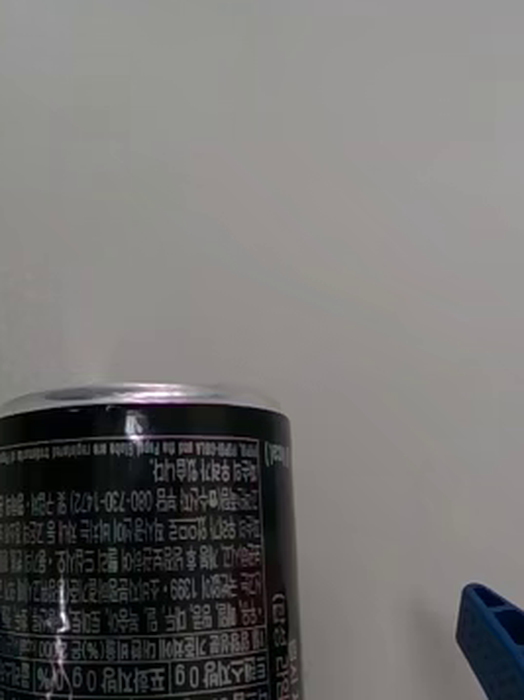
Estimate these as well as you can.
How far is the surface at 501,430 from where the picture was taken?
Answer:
192 mm.
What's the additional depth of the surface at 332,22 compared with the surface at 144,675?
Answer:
102 mm.
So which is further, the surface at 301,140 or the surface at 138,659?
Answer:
The surface at 301,140.
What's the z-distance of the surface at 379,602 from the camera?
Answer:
169 mm.
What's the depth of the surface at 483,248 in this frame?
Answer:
202 mm.
